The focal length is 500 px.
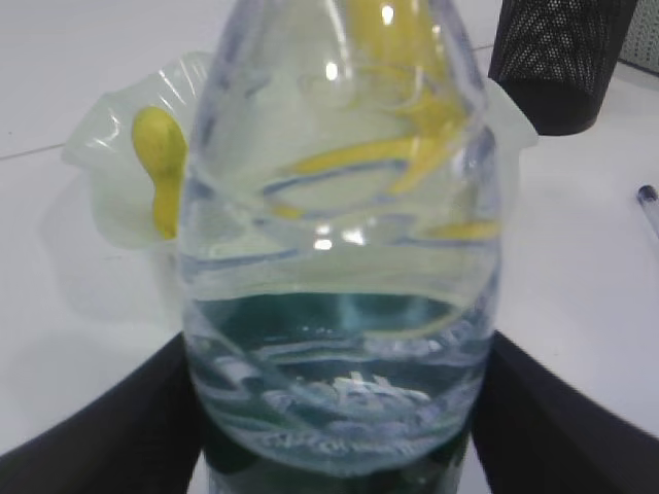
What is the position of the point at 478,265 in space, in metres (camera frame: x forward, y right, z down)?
(0.247, 0.072, 0.017)

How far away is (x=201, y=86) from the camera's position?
303 mm

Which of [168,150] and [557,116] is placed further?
[557,116]

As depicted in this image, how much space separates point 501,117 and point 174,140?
167 millimetres

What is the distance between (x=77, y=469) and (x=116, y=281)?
0.610ft

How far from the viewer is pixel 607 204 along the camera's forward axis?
28.4cm

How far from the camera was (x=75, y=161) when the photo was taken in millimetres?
222

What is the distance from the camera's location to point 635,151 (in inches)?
12.86

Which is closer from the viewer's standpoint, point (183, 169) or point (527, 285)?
point (183, 169)

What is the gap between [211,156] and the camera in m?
0.291

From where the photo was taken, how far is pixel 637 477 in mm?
63

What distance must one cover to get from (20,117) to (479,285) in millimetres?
338

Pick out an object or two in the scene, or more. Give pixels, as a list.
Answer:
- bottle [340, 257]

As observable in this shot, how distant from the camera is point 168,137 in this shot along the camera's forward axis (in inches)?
6.45

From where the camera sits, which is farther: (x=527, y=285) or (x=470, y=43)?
(x=470, y=43)

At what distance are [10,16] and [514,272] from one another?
577mm

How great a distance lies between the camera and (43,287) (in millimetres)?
237

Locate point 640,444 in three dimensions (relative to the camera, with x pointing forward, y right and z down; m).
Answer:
(0.072, 0.044, 0.030)
